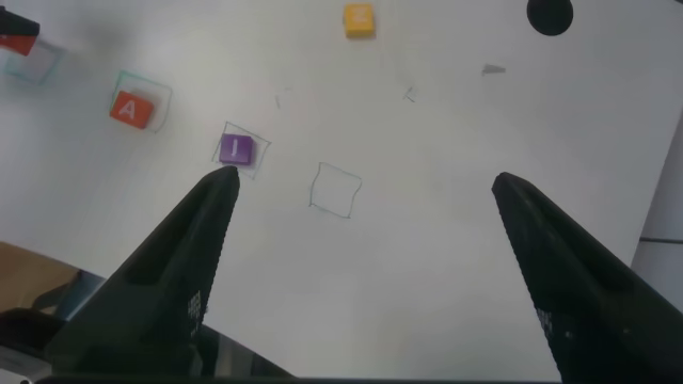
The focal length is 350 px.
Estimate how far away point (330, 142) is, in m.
0.38
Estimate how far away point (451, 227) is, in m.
0.39
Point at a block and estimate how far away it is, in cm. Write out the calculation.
Pixel: (359, 17)
Edges: (344, 22), (372, 19)
Size in the image = √((372 - 344)² + (22 - 19)²) = 28 px
Physical size ≈ 3.1 cm
Distance from the camera = focal length × physical size / size in the image = 350 × 3.1 / 28 = 38.8 cm
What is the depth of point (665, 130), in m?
0.42
